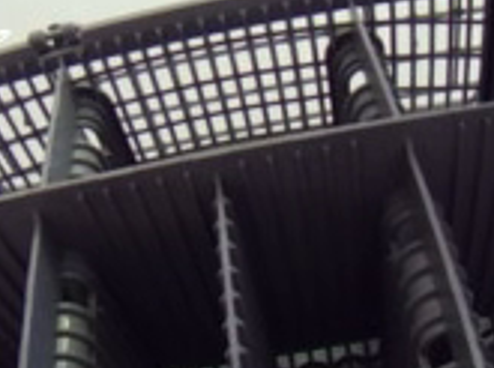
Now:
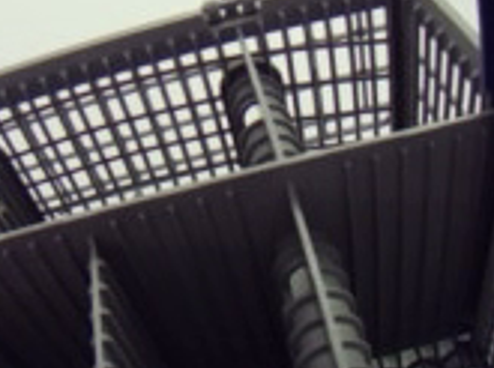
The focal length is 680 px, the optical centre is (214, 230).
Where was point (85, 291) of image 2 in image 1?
[208, 227]
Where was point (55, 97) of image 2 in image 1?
[167, 48]
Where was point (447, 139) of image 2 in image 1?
out of view
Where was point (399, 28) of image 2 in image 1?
out of view
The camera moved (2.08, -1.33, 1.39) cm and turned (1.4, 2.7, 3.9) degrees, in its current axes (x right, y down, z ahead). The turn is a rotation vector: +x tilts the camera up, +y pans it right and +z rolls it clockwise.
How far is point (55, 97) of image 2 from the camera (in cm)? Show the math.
Match in image 1: (167, 48)
Lens distortion: too large to triangulate
Depth ≈ 21.9 cm
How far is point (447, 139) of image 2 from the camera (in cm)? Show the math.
Match in image 1: out of view, so can't triangulate
Depth ≈ 15.8 cm
